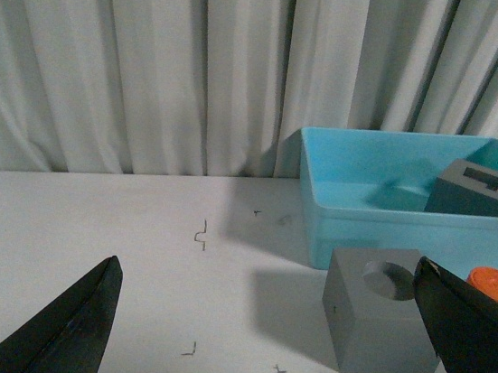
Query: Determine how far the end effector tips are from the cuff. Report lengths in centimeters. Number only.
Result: No cuff in view.
